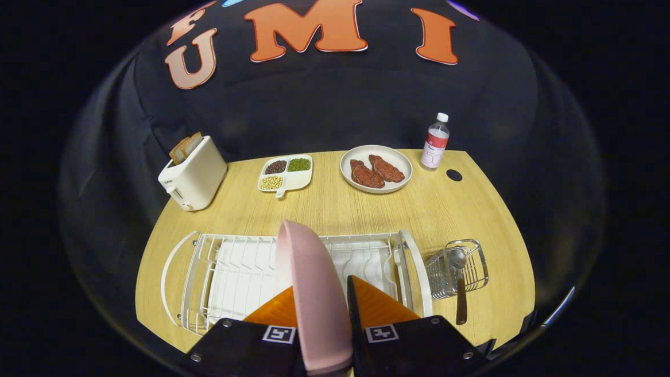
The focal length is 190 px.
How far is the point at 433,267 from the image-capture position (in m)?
0.253

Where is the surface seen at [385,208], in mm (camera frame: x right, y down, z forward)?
(112, 48, 403)

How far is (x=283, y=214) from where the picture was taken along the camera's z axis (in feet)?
1.325

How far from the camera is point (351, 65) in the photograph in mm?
427

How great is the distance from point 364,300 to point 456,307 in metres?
0.286

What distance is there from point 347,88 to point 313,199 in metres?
0.389

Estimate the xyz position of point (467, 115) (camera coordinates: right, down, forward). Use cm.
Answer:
(47.0, -31.1, 49.9)

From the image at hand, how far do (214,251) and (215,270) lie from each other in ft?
0.169

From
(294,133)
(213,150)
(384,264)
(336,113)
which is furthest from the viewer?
(294,133)

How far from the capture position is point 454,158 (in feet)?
1.795

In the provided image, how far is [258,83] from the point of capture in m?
0.467

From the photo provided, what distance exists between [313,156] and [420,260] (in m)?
0.463

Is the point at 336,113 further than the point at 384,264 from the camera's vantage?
Yes

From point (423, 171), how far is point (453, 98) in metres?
0.328

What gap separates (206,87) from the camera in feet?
1.462

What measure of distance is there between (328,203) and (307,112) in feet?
1.169

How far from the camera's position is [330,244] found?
0.328 meters

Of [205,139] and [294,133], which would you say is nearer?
[205,139]

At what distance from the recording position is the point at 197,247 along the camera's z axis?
0.262 metres

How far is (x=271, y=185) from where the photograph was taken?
0.465 m

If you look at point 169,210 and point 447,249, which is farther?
point 169,210

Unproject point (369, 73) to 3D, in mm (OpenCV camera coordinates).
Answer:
(102, -388, 446)

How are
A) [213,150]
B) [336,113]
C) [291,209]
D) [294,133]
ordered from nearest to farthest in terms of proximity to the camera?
1. [291,209]
2. [213,150]
3. [336,113]
4. [294,133]
